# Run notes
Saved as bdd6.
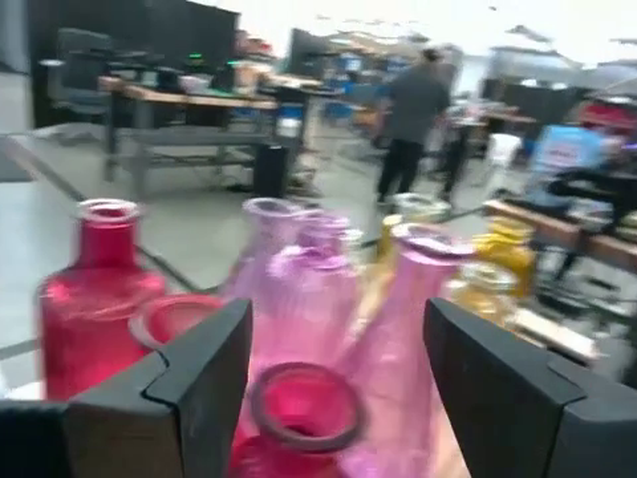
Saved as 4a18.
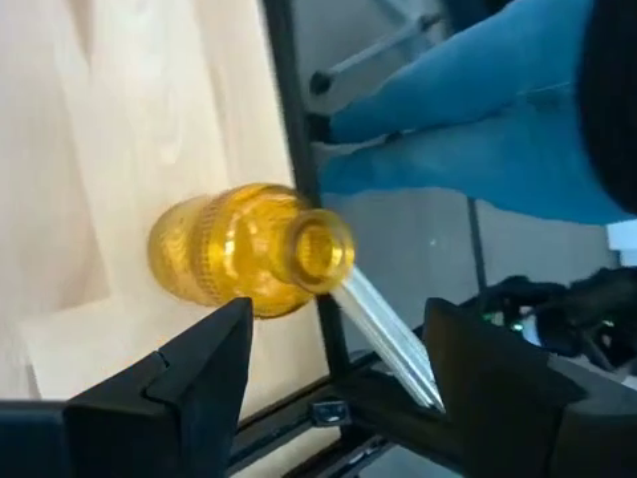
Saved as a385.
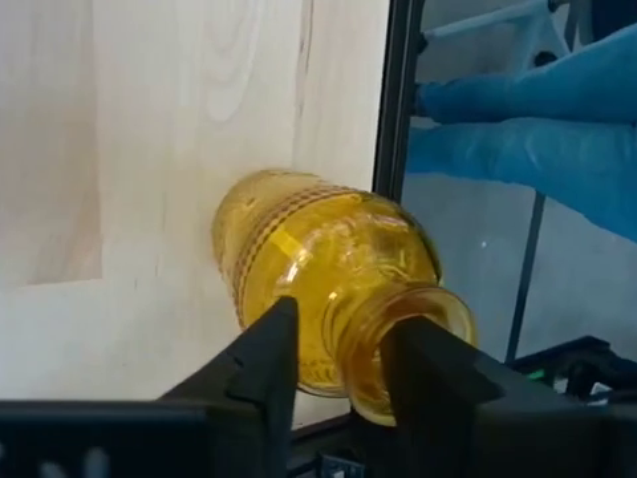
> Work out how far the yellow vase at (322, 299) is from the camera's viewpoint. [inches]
~4.1 inches
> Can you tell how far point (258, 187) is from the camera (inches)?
~6.5 inches
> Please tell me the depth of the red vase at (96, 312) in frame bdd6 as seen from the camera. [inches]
~7.3 inches
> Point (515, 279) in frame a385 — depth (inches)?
~67.4 inches
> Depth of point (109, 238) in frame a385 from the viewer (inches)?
~6.7 inches
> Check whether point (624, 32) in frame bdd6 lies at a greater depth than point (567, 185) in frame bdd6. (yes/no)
yes
